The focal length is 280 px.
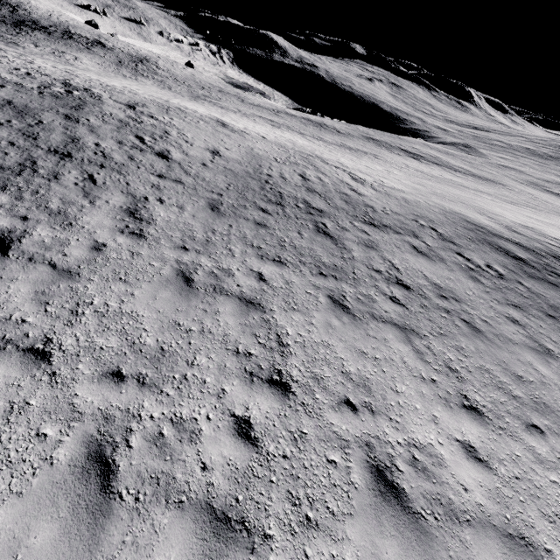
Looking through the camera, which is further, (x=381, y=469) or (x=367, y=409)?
(x=367, y=409)

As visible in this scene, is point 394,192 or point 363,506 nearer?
point 363,506

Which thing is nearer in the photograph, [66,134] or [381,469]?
[381,469]

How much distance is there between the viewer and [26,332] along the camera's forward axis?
4902 mm

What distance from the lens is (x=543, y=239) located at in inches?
651

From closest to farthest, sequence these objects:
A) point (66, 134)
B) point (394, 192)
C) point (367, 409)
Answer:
point (367, 409), point (66, 134), point (394, 192)

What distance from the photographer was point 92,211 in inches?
326

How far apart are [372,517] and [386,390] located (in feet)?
7.43

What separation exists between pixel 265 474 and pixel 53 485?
2.63 meters

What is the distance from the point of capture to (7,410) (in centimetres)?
391

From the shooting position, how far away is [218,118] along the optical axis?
2473cm

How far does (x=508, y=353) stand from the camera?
7.56 metres

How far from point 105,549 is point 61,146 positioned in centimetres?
1319

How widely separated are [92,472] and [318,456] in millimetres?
3109

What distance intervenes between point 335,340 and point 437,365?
8.27 feet

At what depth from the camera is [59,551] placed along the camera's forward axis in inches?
118

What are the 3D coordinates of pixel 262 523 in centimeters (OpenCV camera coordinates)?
(-22, 310, 356)

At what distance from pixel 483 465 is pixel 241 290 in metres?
5.82

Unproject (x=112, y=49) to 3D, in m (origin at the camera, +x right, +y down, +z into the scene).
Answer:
(-32.95, -45.34, 55.06)

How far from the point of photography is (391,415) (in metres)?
5.27

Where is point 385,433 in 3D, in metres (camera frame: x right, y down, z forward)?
(1.86, 2.71, 4.94)

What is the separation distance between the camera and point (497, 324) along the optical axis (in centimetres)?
853

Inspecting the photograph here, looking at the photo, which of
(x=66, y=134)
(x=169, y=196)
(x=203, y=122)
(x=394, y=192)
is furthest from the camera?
(x=203, y=122)
